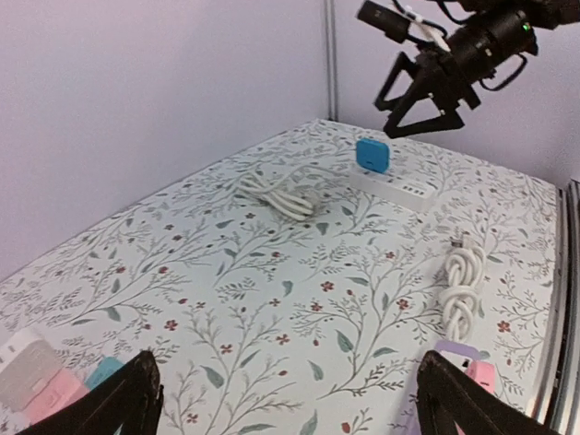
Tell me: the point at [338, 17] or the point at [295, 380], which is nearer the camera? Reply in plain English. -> Of the point at [338, 17] and the point at [295, 380], the shallower in depth is the point at [295, 380].
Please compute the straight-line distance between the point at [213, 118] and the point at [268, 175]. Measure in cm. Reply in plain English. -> Between the point at [213, 118] and the point at [268, 175], the distance is 18.9 centimeters.
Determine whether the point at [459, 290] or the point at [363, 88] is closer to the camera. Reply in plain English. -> Comparing how far the point at [459, 290] and the point at [363, 88] are from the camera, the nearer is the point at [459, 290].
